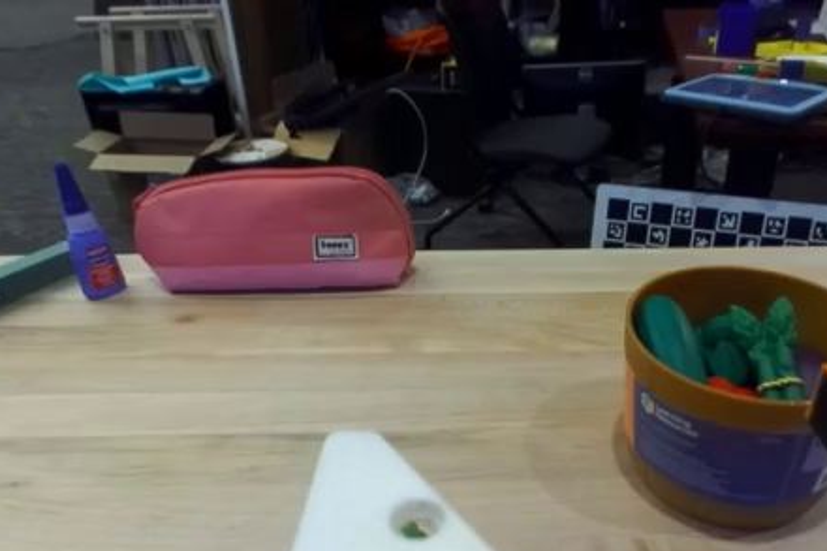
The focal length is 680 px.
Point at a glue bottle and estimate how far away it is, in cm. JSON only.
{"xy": [85, 237], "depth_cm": 58.4}
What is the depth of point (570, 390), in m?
0.481
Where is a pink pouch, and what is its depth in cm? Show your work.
Pixel: (271, 230)
Edge pixels: (134, 234), (412, 225)
Size in pixels = √((412 − 134)² + (234 − 225)²) = 278 px
Physical size ≈ 23.4 cm
Distance = focal length × physical size / size in pixels = 680 × 23.4 / 278 = 57.2 cm
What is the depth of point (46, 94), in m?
4.640
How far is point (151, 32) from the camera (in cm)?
341.3
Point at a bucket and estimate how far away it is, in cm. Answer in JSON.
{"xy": [748, 407], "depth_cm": 31.4}
